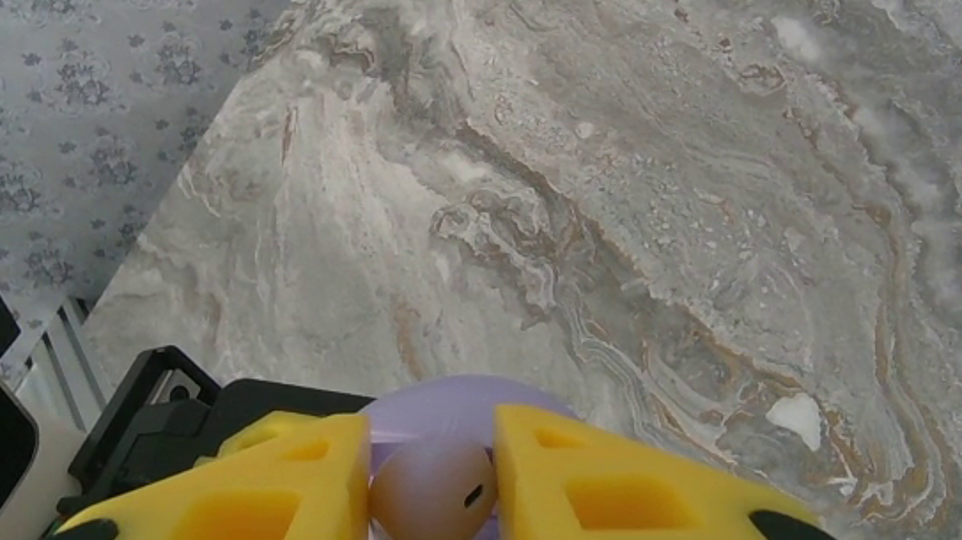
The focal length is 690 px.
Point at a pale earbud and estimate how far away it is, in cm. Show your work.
Location: (434, 487)
Opposite edges: (390, 537), (482, 446)
Size in the image = √((482 − 390)² + (537 − 446)²) = 129 px
Actual size ≈ 1.6 cm
Distance from the camera = focal length × actual size / size in the image = 690 × 1.6 / 129 = 8.6 cm
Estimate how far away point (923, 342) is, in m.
0.262
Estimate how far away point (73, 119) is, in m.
0.622
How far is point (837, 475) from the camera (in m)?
0.262
